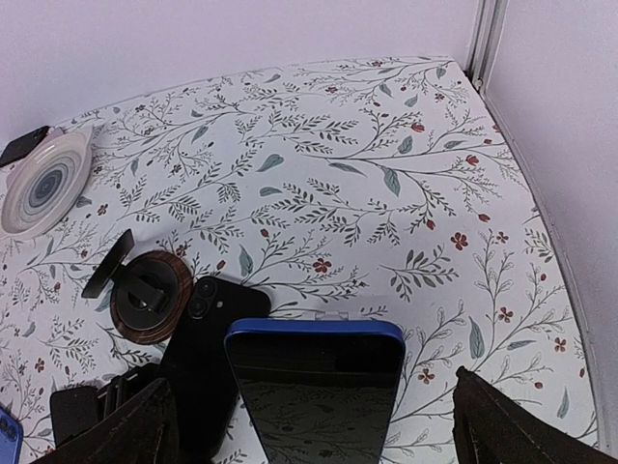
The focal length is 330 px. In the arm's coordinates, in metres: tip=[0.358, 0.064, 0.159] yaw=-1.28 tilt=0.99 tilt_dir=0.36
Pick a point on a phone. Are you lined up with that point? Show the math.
Phone: at (319, 381)
Going straight down, the gripper lands at: (324, 401)
Gap right in the picture ≈ -0.002 m
Gap up in the picture ≈ 0.009 m
Picture right, in the arm's axes = (cos(yaw), sin(yaw)) = (cos(-1.28), sin(-1.28)) = (0.287, -0.958)
Picture up, in the arm's axes = (-sin(yaw), cos(yaw)) = (0.958, 0.287)
Move = gap right × picture right + gap up × picture up = -0.002 × (0.287, -0.958) + 0.009 × (0.958, 0.287) = (0.008, 0.004) m
Goal = tip + move = (0.358, 0.064) + (0.008, 0.004) = (0.366, 0.068) m
Distance to move = √(0.008² + 0.004²) = 0.009 m
Lined up (within 0.02 m)? 0.009 < 0.02, so yes
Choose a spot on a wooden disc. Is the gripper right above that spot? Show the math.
Wooden disc: at (151, 335)
Going straight down, the gripper lands at: (324, 401)
Gap right in the picture ≈ -0.157 m
Gap up in the picture ≈ 0.052 m
Picture right, in the arm's axes = (cos(yaw), sin(yaw)) = (cos(-1.28), sin(-1.28)) = (0.287, -0.958)
Picture up, in the arm's axes = (-sin(yaw), cos(yaw)) = (0.958, 0.287)
Move = gap right × picture right + gap up × picture up = -0.157 × (0.287, -0.958) + 0.052 × (0.958, 0.287) = (0.005, 0.165) m
Goal = tip + move = (0.358, 0.064) + (0.005, 0.165) = (0.363, 0.229) m
Distance to move = √(0.005² + 0.165²) = 0.165 m
Lined up (within 0.02 m)? 0.165 ≥ 0.02, so no
